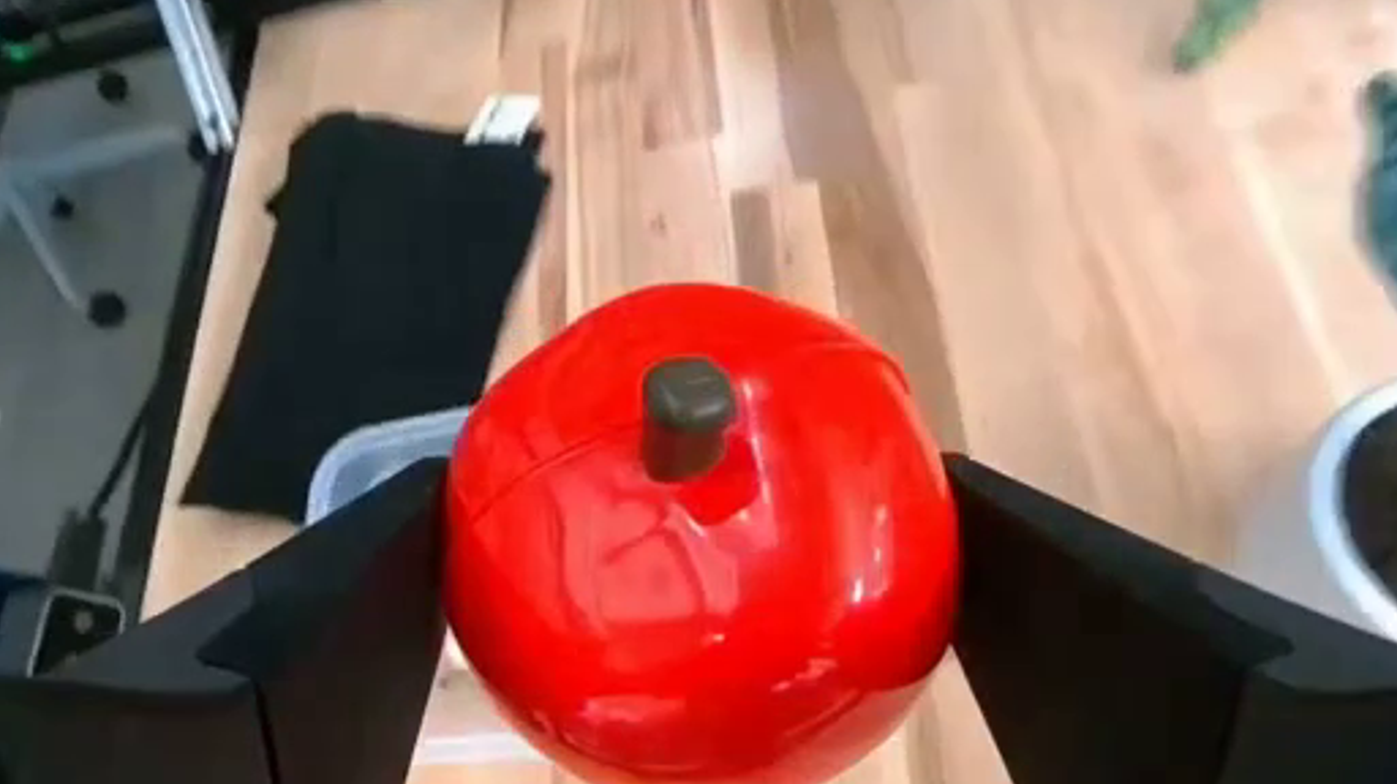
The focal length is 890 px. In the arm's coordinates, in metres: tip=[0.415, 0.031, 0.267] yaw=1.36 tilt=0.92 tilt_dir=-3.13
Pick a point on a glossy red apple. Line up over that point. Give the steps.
Glossy red apple: at (695, 534)
Going straight down, the gripper lands at: (699, 494)
Offset right in the picture ≈ 0.005 m
Offset up in the picture ≈ -0.013 m
Picture right, in the arm's axes = (cos(yaw), sin(yaw)) = (cos(1.36), sin(1.36)) = (0.209, 0.978)
Picture up, in the arm's axes = (-sin(yaw), cos(yaw)) = (-0.978, 0.209)
Move = offset right × picture right + offset up × picture up = 0.005 × (0.209, 0.978) + (-0.013) × (-0.978, 0.209) = (0.014, 0.002) m
New position = tip + move = (0.415, 0.031) + (0.014, 0.002) = (0.429, 0.033) m
Length of the move = √(0.014² + 0.002²) = 0.014 m
Already lined up (within 0.02 m)? 0.014 < 0.02, so yes
